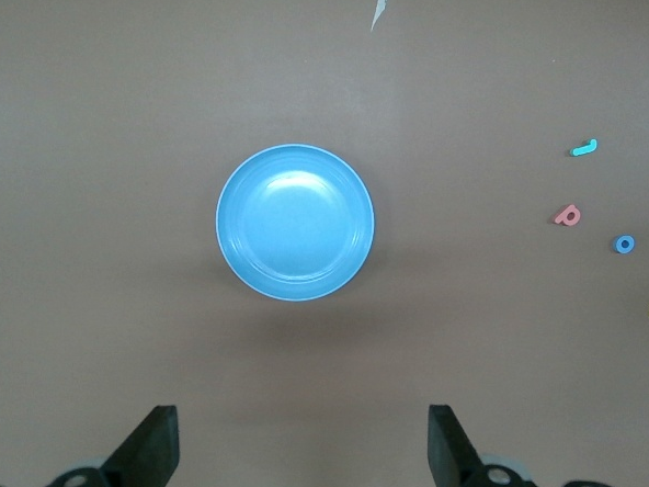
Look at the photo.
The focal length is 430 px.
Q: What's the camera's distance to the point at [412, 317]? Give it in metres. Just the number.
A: 0.581
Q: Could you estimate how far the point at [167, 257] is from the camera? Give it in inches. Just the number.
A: 22.1
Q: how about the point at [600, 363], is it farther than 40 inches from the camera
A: No
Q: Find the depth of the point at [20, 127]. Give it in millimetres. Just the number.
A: 530
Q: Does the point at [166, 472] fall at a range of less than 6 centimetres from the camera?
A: No
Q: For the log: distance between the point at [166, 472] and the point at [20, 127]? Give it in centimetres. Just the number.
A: 55.1
